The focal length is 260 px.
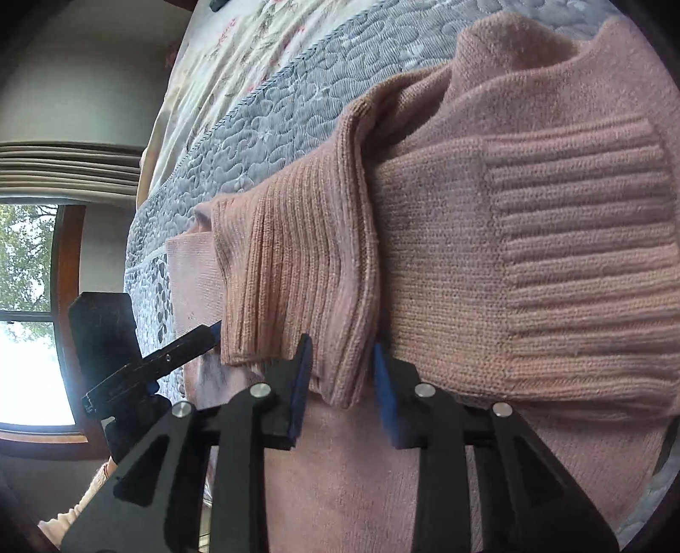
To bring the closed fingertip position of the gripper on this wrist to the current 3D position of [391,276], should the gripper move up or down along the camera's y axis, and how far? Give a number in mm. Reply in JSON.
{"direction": "up", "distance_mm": 37}

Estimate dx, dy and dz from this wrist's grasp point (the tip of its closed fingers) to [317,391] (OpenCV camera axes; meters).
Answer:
(-0.014, 0.028, 0.008)

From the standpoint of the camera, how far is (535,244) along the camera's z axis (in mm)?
69

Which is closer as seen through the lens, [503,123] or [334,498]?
[503,123]

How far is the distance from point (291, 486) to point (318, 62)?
38.6 cm

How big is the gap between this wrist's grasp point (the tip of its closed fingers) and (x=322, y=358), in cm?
1.2

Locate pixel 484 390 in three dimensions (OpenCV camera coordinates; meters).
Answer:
(0.054, 0.042, 0.080)

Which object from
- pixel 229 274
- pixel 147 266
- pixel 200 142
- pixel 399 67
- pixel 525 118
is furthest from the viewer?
pixel 147 266

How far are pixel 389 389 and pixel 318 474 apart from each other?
0.128m

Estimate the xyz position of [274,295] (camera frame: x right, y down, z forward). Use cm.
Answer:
(-4.2, 1.1, 16.1)

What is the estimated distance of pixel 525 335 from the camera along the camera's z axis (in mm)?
73

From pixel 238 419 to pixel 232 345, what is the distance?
123 mm

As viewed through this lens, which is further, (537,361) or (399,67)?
(399,67)

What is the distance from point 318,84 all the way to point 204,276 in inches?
8.88

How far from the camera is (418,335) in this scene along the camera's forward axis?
4.27 inches

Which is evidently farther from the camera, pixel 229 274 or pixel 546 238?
pixel 229 274

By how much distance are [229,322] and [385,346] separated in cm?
12.6

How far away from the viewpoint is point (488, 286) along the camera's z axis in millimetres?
85

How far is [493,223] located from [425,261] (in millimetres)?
34

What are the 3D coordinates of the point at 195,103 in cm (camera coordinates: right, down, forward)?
(-29.0, -34.8, 36.8)

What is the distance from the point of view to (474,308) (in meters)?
0.090

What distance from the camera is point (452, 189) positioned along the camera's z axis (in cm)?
9.1

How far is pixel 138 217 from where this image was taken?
1.766 ft

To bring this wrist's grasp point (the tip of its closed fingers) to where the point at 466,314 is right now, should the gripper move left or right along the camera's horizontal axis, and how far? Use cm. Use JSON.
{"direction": "right", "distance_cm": 4.8}

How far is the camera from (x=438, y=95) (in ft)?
0.332

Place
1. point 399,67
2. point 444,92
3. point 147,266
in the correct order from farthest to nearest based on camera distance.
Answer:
point 147,266 > point 399,67 > point 444,92

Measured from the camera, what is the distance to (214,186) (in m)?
0.295
